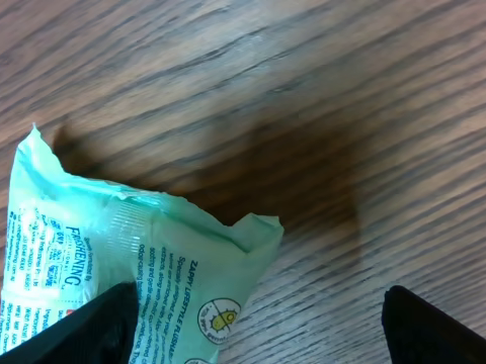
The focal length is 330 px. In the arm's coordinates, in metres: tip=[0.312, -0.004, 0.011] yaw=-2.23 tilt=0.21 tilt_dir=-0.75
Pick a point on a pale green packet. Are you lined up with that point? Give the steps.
Pale green packet: at (100, 234)
Going straight down, the gripper lands at: (262, 268)
Gap right in the picture ≈ -0.046 m
Gap up in the picture ≈ 0.020 m
Picture right, in the arm's axes = (cos(yaw), sin(yaw)) = (cos(-2.23), sin(-2.23)) = (-0.612, -0.790)
Picture up, in the arm's axes = (-sin(yaw), cos(yaw)) = (0.790, -0.612)
Move = gap right × picture right + gap up × picture up = -0.046 × (-0.612, -0.790) + 0.020 × (0.790, -0.612) = (0.044, 0.024) m
Target = tip + move = (0.312, -0.004) + (0.044, 0.024) = (0.356, 0.020) m
Length of the move = √(0.044² + 0.024²) = 0.050 m
Lined up (within 0.02 m)? 0.050 ≥ 0.02, so no
